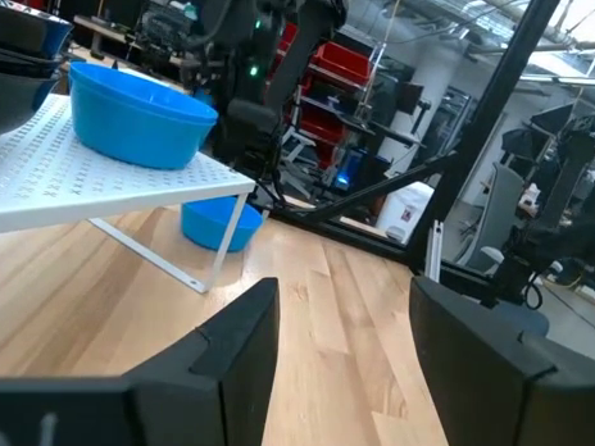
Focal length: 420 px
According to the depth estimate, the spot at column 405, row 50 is 4.39 m from the camera.
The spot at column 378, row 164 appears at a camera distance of 3.57 m.
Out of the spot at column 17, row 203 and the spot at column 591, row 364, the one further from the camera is the spot at column 17, row 203.
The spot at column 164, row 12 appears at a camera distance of 3.25 m.
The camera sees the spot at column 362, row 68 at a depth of 3.36 m.
